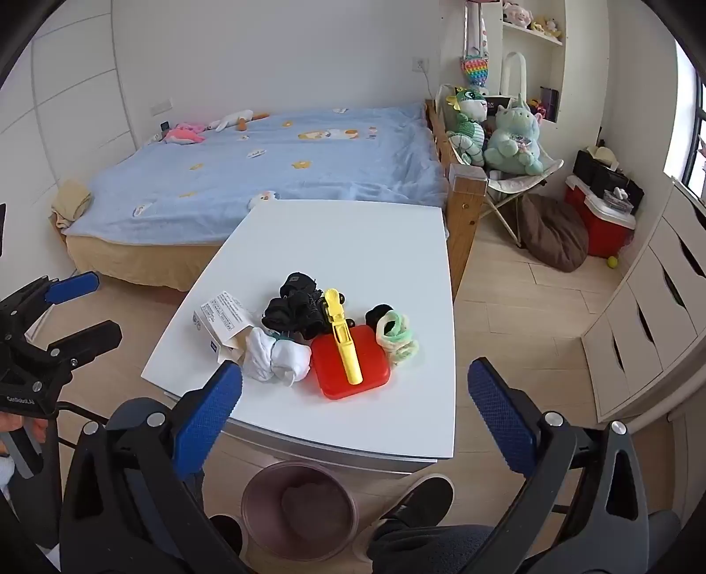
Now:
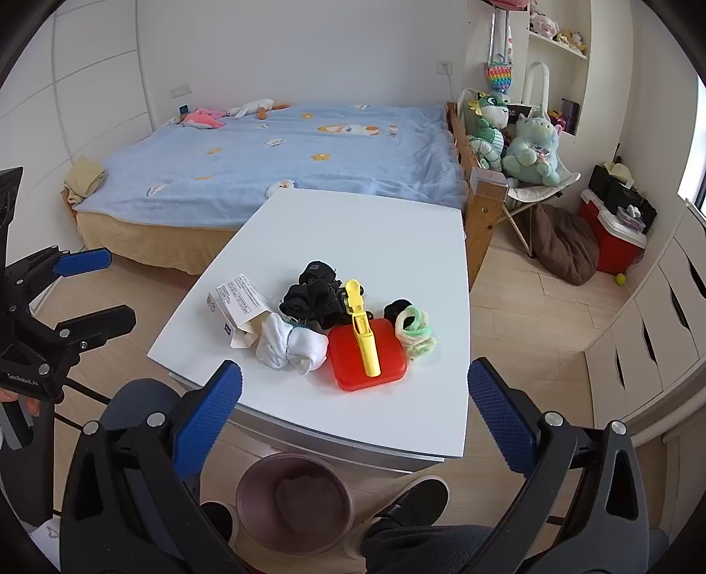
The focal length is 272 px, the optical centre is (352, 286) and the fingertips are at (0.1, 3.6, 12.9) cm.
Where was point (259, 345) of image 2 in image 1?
[245, 360]
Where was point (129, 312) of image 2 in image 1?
[115, 327]
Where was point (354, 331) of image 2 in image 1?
[335, 340]
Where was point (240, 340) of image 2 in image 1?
[226, 355]
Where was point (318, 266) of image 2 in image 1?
[298, 277]
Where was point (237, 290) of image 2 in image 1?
[220, 307]
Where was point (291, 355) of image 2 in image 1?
[275, 368]
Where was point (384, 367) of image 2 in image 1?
[367, 373]
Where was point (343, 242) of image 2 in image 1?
[323, 249]
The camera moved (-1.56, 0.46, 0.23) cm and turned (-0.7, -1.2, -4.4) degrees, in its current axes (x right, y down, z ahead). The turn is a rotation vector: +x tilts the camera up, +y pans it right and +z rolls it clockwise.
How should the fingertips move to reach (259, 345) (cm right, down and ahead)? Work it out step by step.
Same point in image 1: (245, 360)
Lens distortion: too large to triangulate
Depth ≈ 24.5 cm
Right of the camera ≈ -8.9 cm
Down from the camera ≈ 5.7 cm
Offset = (right, down, depth) − fingertips = (-8.9, 5.7, 24.5) − (0.1, 3.6, 12.9) = (-9.0, 2.1, 11.6) cm
If I closed now, would that point be between the fingertips? no
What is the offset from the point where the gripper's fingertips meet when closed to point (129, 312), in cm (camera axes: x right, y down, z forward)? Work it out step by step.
Same point in image 1: (115, 327)
Lens distortion: too large to triangulate
Depth ≈ 11.7 cm
Right of the camera ≈ -12.9 cm
Down from the camera ≈ 1.5 cm
Offset = (right, down, depth) − fingertips = (-12.9, 1.5, 11.7) − (0.1, 3.6, 12.9) = (-13.0, -2.1, -1.2) cm
If I closed now, would that point be between the fingertips? no
